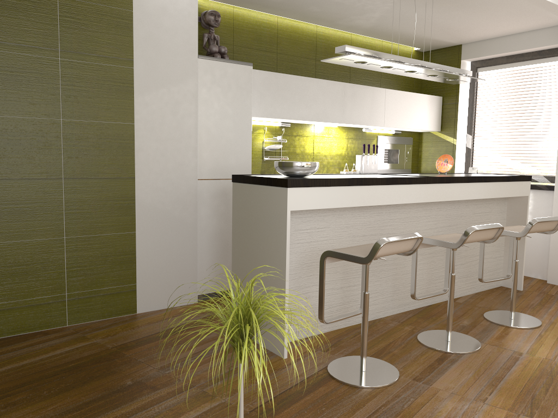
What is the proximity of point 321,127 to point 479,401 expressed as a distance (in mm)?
3498

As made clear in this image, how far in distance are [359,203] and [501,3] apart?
2507mm

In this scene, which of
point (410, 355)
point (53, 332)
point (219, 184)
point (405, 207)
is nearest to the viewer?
point (410, 355)

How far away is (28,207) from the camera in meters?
3.31

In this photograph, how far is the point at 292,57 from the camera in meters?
5.08

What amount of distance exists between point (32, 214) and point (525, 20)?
15.8 feet

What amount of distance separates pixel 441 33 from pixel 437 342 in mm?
3591

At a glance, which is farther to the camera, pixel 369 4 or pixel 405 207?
pixel 369 4

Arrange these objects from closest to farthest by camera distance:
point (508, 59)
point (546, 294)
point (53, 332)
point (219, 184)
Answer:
point (53, 332) < point (219, 184) < point (546, 294) < point (508, 59)

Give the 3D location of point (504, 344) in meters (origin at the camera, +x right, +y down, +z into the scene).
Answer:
(1.56, 0.94, 3.36)

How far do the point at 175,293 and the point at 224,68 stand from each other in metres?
1.95

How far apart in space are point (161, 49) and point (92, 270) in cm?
177

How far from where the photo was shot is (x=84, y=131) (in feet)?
11.4

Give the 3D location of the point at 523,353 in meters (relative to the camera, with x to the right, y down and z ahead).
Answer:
(1.62, 0.96, 3.20)

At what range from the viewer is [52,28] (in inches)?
130

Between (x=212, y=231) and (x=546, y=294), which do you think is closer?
(x=212, y=231)

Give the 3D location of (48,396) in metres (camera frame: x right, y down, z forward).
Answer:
(-1.20, 0.98, 2.52)

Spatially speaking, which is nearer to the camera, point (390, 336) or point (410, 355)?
point (410, 355)

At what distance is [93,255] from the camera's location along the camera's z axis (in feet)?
11.8

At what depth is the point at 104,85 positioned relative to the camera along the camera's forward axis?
353cm

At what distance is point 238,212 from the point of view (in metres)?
3.40

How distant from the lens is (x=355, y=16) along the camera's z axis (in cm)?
479

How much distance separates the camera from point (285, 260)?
298 centimetres
